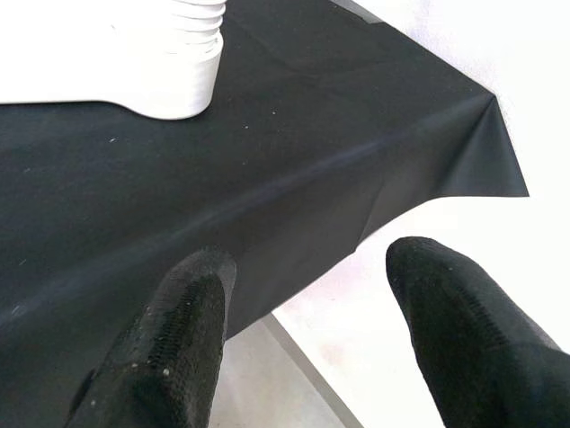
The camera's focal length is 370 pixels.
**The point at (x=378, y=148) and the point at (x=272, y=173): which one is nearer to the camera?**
the point at (x=272, y=173)

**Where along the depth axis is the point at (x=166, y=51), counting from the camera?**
0.199 m

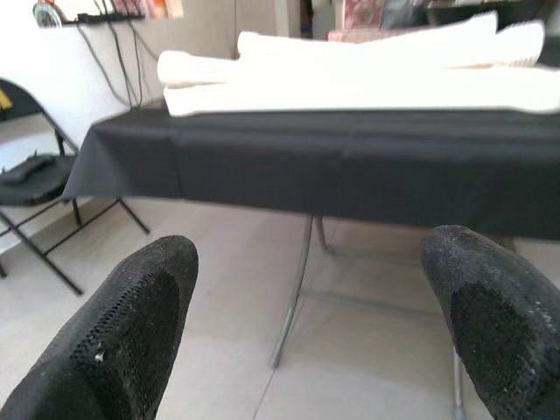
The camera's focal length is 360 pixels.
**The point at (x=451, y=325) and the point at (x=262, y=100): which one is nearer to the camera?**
the point at (x=451, y=325)

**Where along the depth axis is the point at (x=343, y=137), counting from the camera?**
0.407 m

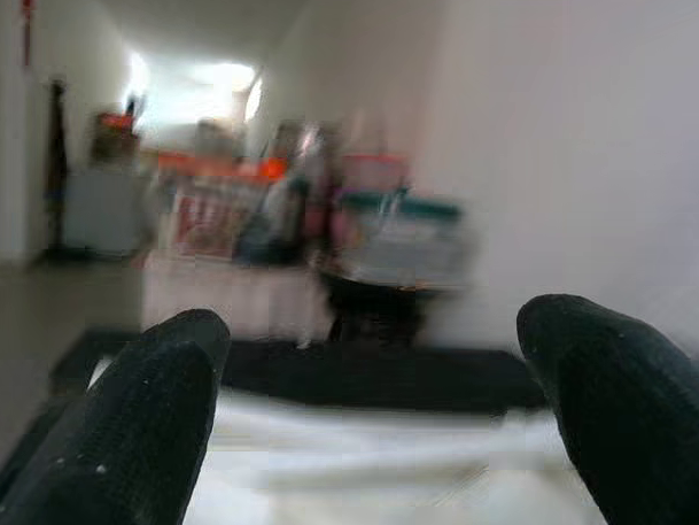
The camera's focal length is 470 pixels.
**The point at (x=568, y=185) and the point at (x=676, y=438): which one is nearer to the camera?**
the point at (x=676, y=438)

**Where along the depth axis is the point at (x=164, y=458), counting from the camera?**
0.068 m

